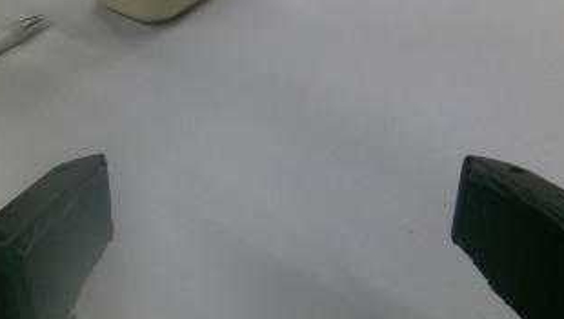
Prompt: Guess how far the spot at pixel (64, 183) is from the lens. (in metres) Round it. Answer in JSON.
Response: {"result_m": 0.08}

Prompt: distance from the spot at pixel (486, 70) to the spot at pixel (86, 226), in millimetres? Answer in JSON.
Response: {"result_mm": 193}

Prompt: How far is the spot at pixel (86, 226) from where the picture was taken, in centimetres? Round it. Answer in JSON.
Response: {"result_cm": 8}

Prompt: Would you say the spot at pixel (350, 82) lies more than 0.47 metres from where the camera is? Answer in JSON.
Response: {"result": false}

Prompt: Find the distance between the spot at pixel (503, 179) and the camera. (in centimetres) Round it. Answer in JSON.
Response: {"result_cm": 8}

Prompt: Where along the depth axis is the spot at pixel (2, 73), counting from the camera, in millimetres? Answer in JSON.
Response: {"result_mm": 214}

